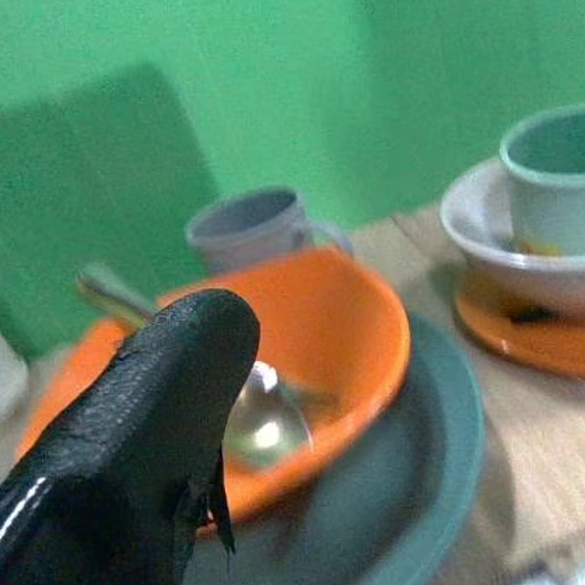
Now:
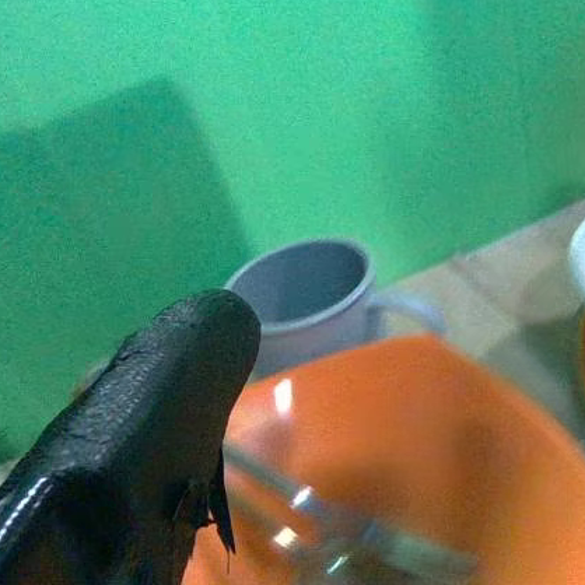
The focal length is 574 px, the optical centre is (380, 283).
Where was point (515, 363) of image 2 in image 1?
[420, 288]
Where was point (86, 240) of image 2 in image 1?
[91, 186]
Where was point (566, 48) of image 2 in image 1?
[484, 44]
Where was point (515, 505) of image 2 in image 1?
[363, 348]
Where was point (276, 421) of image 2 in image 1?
hidden
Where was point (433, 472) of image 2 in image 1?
[321, 340]
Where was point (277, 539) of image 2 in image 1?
hidden
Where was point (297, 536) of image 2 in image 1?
hidden
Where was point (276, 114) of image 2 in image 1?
[238, 93]
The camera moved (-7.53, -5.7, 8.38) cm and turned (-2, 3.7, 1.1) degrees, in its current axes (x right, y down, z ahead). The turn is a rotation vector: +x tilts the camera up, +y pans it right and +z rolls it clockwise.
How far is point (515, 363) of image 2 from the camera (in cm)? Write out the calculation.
Match in image 1: (420, 288)
Lens distortion: small
With the camera's turn undone = (420, 288) rotated by (2, -3.7, -1.1) degrees = (383, 268)
Disparity in x = 383 - 515 = -132 px
Pixels from centre = 383 - 380 = 3 px
Depth = (focal length · move right - pixels from centre · move ahead) / disparity = (574 · (-7.53) - 3 · 8.38) / (-132) = (-4322.22 - 25.14) / (-132) = -4347.36 / (-132) = 32.9 cm
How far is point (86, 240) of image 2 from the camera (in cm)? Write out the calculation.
Match in image 1: (91, 186)
Lens distortion: small
With the camera's turn undone = (91, 186) rotated by (2, -3.7, -1.1) degrees = (39, 168)
Disparity in y = 168 - 240 = -72 px
Pixels from centre = 168 - 283 = -115 px
Depth = (focal length · move down - pixels from centre · move ahead) / disparity = (574 · (-5.7) - (-115) · 8.38) / (-72) = (-3271.8 - (-963.7)) / (-72) = -2308.1 / (-72) = 32.1 cm
